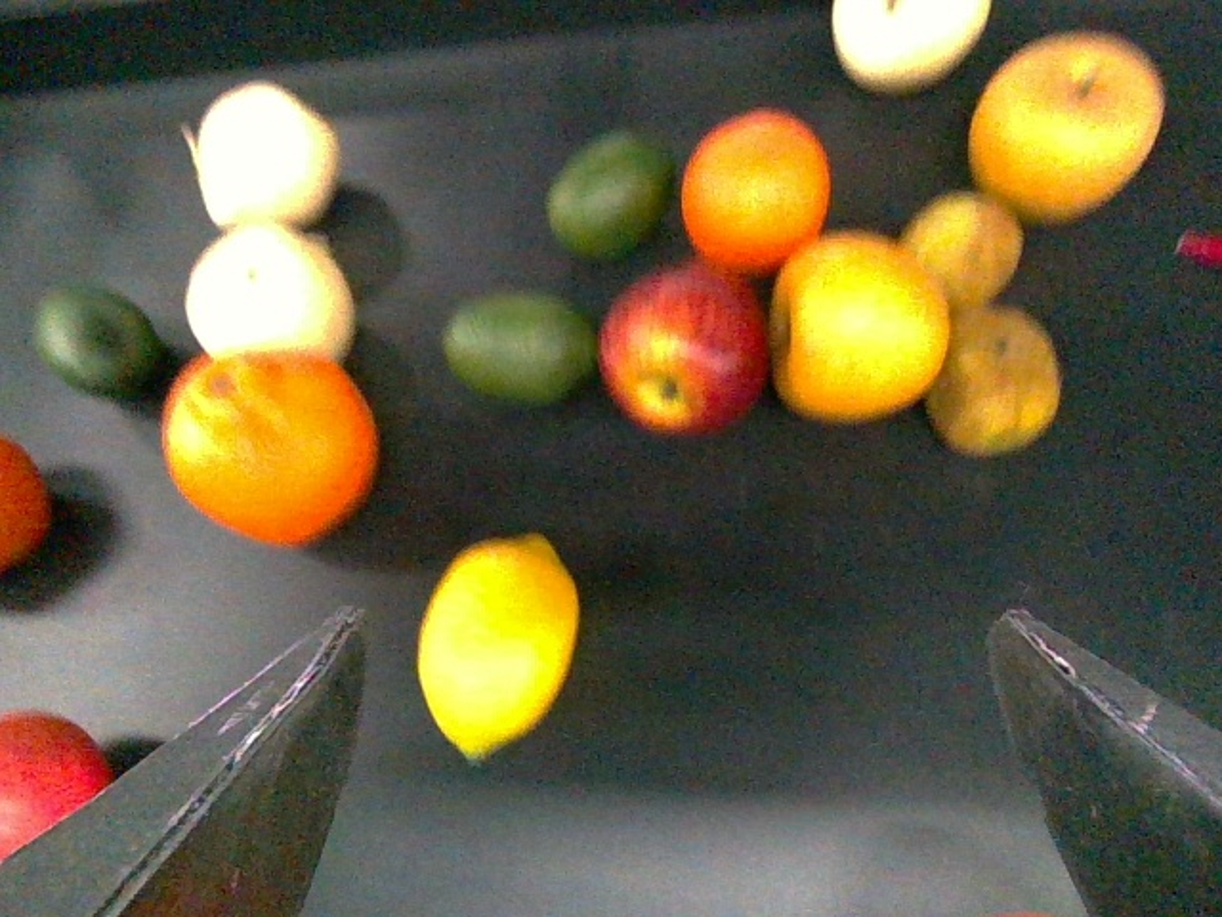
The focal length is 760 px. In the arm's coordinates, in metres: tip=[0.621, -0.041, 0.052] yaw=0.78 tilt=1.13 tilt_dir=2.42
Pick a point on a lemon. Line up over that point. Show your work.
Lemon: at (499, 640)
Spot straight below the gripper: (712, 874)
Error right in the image ≈ -0.077 m
Error up in the image ≈ 0.075 m
Image right, in the arm's axes = (cos(yaw), sin(yaw)) = (cos(0.78), sin(0.78)) = (0.711, 0.703)
Image up, in the arm's axes = (-sin(yaw), cos(yaw)) = (-0.703, 0.711)
Move = error right × image right + error up × image up = -0.077 × (0.711, 0.703) + 0.075 × (-0.703, 0.711) = (-0.107, -0.001) m
Target = tip + move = (0.621, -0.041) + (-0.107, -0.001) = (0.514, -0.042) m
Distance to move = √((-0.107)² + (-0.001)²) = 0.107 m
Lined up before the move (within 0.02 m)? 0.107 ≥ 0.02, so no
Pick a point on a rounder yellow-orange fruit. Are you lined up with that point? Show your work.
Rounder yellow-orange fruit: at (858, 325)
Spot straight below the gripper: (712, 874)
Error right in the image ≈ 0.081 m
Error up in the image ≈ 0.206 m
Image right, in the arm's axes = (cos(yaw), sin(yaw)) = (cos(0.78), sin(0.78)) = (0.711, 0.703)
Image up, in the arm's axes = (-sin(yaw), cos(yaw)) = (-0.703, 0.711)
Move = error right × image right + error up × image up = 0.081 × (0.711, 0.703) + 0.206 × (-0.703, 0.711) = (-0.087, 0.203) m
Target = tip + move = (0.621, -0.041) + (-0.087, 0.203) = (0.534, 0.162) m
Distance to move = √((-0.087)² + 0.203²) = 0.221 m
Lined up (within 0.02 m)? 0.221 ≥ 0.02, so no
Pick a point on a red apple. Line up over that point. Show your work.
Red apple: at (686, 344)
Spot straight below the gripper: (712, 874)
Error right in the image ≈ 0.005 m, after correcting for the viewing angle (in raw pixels, the point is left of the landing spot)
Error up in the image ≈ 0.204 m
Image right, in the arm's axes = (cos(yaw), sin(yaw)) = (cos(0.78), sin(0.78)) = (0.711, 0.703)
Image up, in the arm's axes = (-sin(yaw), cos(yaw)) = (-0.703, 0.711)
Move = error right × image right + error up × image up = 0.005 × (0.711, 0.703) + 0.204 × (-0.703, 0.711) = (-0.140, 0.149) m
Target = tip + move = (0.621, -0.041) + (-0.140, 0.149) = (0.481, 0.108) m
Distance to move = √((-0.140)² + 0.149²) = 0.204 m
Lined up before the move (within 0.02 m)? 0.204 ≥ 0.02, so no
